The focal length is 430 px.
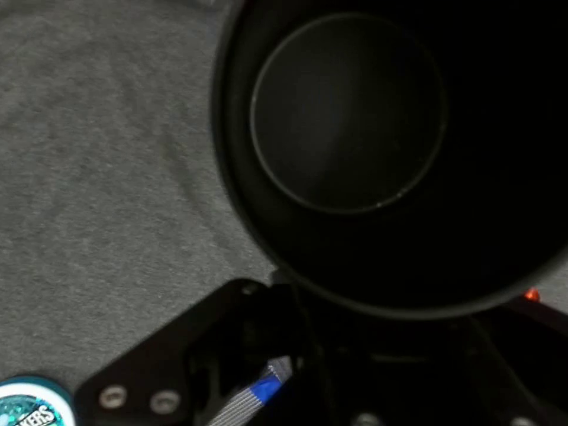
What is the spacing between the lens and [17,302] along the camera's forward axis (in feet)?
1.00

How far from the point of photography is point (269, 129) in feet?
0.51

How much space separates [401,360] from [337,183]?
75 millimetres

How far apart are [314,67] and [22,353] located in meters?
0.30

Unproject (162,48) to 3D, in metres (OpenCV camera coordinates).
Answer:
(-0.089, -0.120, 0.314)

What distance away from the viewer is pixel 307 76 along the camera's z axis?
15.0cm

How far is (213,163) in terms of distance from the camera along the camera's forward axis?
1.100 ft

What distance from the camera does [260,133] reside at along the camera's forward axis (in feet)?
0.51

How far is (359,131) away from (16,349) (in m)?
0.30

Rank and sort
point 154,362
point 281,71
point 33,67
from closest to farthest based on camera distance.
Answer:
point 154,362, point 281,71, point 33,67

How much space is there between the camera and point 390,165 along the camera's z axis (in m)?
0.16

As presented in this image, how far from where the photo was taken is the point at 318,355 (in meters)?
0.09

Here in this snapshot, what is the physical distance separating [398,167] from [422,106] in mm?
22

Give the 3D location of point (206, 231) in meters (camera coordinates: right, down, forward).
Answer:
(-0.061, 0.015, 0.338)

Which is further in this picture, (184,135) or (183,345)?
(184,135)

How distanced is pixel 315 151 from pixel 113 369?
0.326 feet

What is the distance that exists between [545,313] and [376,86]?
0.09 m

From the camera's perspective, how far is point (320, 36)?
147 mm

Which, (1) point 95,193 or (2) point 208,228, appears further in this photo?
(2) point 208,228

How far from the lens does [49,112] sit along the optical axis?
297mm

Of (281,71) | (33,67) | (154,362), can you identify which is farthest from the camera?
(33,67)

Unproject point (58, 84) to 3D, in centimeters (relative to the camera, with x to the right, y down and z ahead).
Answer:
(-15.7, -9.0, 29.6)
